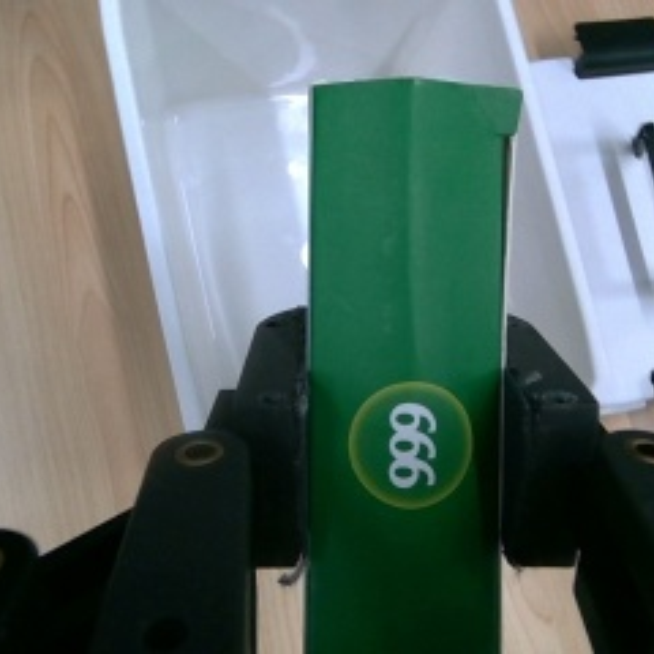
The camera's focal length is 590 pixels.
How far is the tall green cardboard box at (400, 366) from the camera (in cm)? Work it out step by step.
True span: about 2.6 cm
Edge pixels: (311, 365), (499, 368)
Span in pixels = sqrt((499 - 311)^2 + (368 - 365)^2) = 188 px
Distance = focal length * true span / span in pixels = 590 * 2.6 / 188 = 8.2 cm
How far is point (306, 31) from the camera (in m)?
0.324
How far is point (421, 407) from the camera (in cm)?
8.2
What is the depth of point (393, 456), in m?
0.082
